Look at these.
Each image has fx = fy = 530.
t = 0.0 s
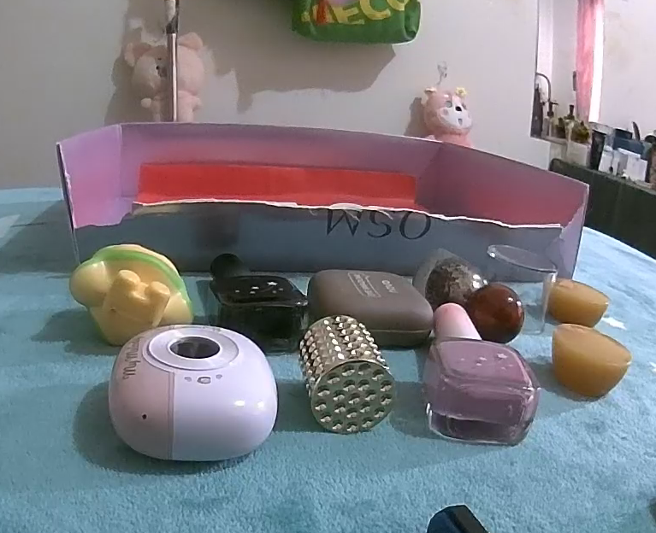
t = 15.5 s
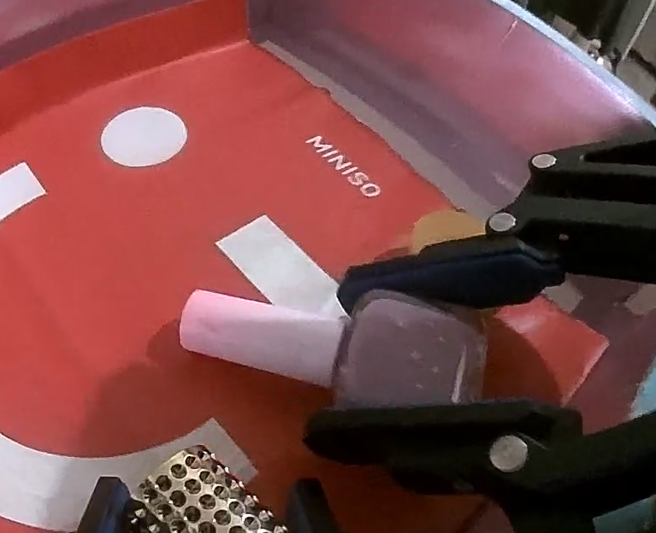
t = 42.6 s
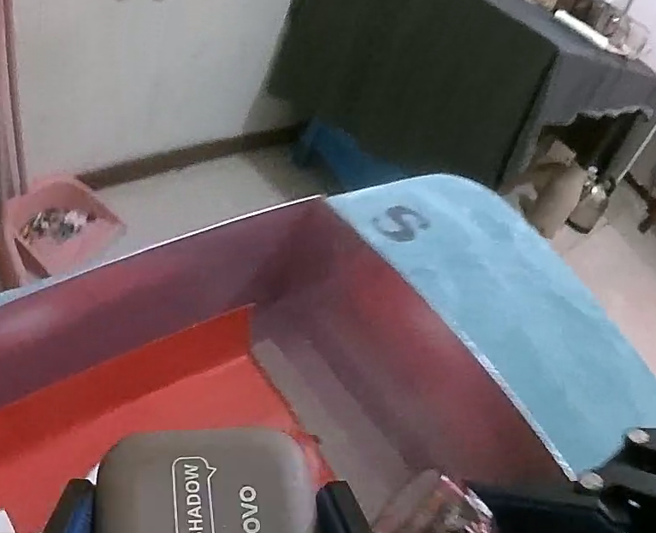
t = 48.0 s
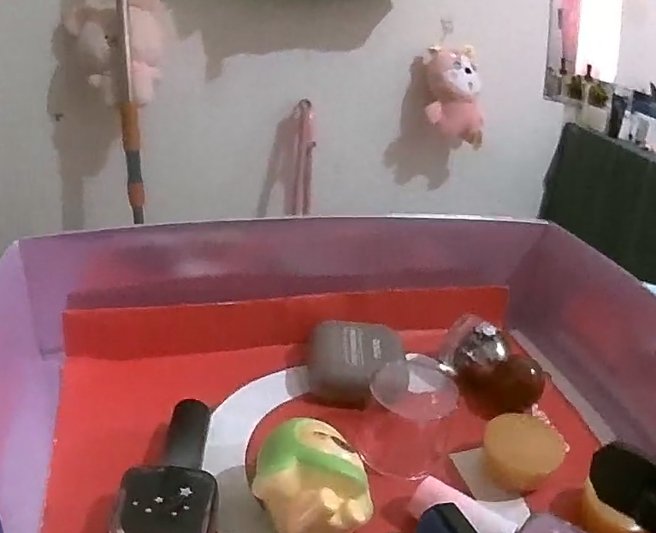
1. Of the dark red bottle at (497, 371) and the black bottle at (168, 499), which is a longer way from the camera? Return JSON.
{"answer": "dark red bottle"}
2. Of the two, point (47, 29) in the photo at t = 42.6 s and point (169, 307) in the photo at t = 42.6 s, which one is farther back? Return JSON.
{"answer": "point (47, 29) in the photo at t = 42.6 s"}
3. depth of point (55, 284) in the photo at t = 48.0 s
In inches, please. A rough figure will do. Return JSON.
{"answer_in": 9}
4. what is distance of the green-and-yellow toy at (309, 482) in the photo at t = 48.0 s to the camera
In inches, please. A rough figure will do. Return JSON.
{"answer_in": 6}
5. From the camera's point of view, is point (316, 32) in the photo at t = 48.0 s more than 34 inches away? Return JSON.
{"answer": true}
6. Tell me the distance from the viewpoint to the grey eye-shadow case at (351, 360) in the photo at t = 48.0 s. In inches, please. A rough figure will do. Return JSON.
{"answer_in": 10}
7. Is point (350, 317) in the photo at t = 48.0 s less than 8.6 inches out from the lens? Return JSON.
{"answer": false}
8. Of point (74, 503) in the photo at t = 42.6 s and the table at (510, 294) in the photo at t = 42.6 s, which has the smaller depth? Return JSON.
{"answer": "point (74, 503) in the photo at t = 42.6 s"}
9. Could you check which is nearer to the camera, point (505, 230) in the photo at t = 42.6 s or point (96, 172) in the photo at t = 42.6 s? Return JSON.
{"answer": "point (505, 230) in the photo at t = 42.6 s"}
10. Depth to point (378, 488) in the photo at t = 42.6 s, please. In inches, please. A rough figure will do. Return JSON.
{"answer_in": 8}
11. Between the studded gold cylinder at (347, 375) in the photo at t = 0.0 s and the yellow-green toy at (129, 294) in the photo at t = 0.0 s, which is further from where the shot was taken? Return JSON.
{"answer": "yellow-green toy"}
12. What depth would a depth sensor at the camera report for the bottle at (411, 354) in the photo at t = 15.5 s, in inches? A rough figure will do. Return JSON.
{"answer_in": 5}
